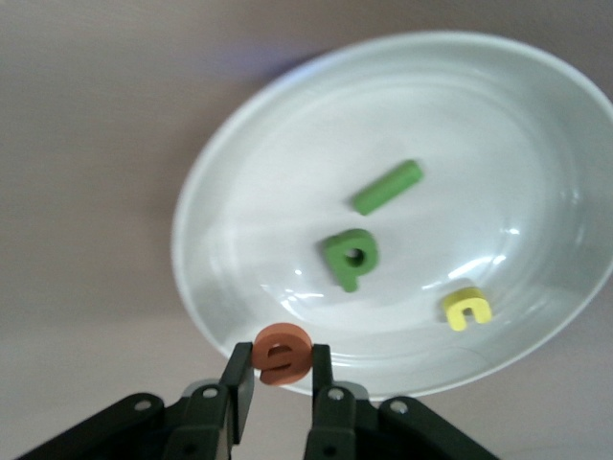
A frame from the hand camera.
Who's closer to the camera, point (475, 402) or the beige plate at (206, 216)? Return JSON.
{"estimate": "beige plate at (206, 216)"}
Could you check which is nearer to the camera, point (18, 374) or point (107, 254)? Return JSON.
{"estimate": "point (107, 254)"}
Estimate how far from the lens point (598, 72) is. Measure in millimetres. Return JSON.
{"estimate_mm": 145}
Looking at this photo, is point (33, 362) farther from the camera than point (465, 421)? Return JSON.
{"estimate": false}
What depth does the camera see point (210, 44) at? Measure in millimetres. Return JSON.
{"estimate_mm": 136}
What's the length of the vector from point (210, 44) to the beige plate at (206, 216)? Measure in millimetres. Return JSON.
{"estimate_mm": 66}
